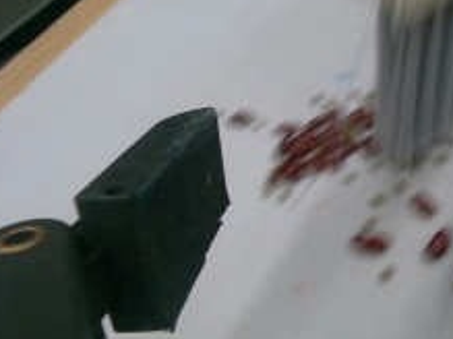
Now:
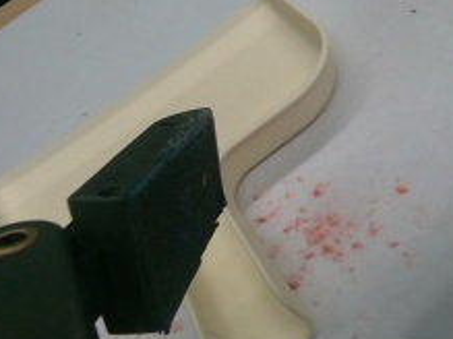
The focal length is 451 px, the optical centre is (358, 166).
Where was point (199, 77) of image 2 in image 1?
out of view
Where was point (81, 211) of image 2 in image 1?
on the gripper
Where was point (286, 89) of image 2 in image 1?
out of view
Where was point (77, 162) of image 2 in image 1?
out of view
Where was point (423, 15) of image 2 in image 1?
out of view
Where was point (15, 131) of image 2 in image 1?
out of view
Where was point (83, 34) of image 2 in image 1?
out of view
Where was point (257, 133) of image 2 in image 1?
out of view
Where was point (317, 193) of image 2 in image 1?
out of view
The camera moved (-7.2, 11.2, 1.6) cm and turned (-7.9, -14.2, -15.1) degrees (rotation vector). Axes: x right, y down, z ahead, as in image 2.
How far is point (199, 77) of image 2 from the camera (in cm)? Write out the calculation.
Match in image 1: out of view, so can't triangulate
Depth by eye ≈ 22.9 cm
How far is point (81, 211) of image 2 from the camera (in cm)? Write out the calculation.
Match in image 1: it moves with the camera, so can't triangulate
Depth by eye ≈ 6.9 cm
